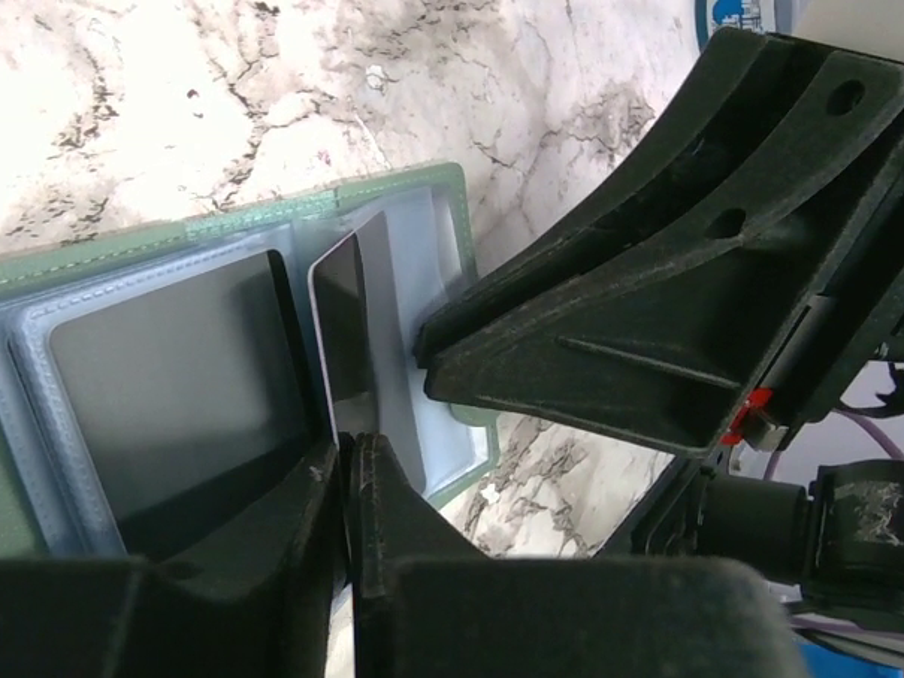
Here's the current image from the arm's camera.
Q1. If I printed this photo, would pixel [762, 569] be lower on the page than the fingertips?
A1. yes

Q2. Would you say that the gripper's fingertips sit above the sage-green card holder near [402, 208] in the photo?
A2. no

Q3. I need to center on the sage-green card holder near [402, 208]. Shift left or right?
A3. right

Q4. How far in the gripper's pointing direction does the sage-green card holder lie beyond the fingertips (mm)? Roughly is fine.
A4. 68 mm

